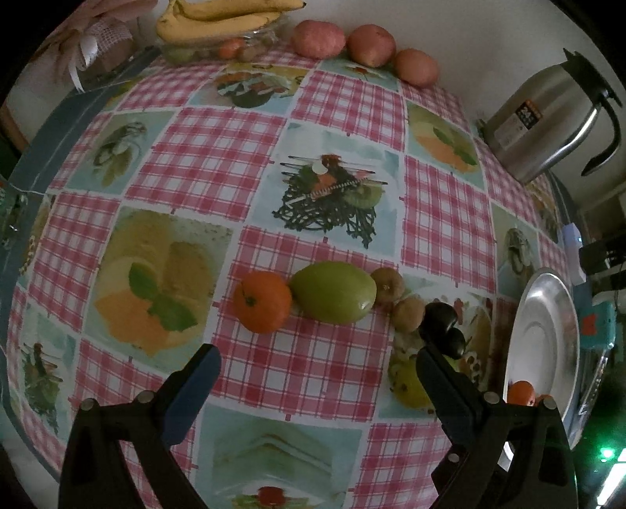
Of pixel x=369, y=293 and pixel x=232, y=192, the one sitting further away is pixel x=232, y=192.
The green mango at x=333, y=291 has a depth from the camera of 135mm.
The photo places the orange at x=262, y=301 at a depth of 128mm.
